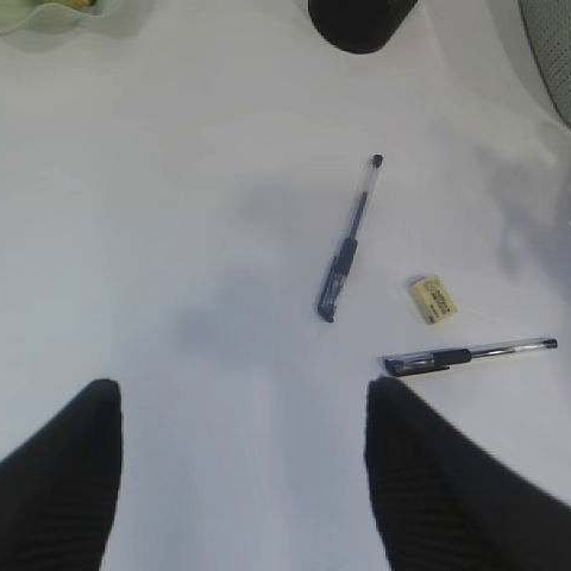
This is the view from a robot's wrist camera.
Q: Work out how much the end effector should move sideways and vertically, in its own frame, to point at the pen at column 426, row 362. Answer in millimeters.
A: Right 131mm, down 140mm.
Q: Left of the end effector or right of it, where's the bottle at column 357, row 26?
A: Right.
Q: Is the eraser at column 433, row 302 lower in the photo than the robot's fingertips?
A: No.
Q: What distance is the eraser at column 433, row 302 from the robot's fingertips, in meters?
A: 0.34m.
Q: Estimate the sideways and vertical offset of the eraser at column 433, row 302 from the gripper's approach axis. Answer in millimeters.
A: Right 141mm, down 107mm.
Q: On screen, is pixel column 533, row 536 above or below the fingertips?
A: Below.
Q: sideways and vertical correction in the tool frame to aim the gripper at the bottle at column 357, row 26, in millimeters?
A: Right 95mm, up 82mm.
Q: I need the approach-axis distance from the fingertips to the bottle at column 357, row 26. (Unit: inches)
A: 17in.
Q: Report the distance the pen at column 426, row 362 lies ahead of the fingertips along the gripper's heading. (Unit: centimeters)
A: 26cm.
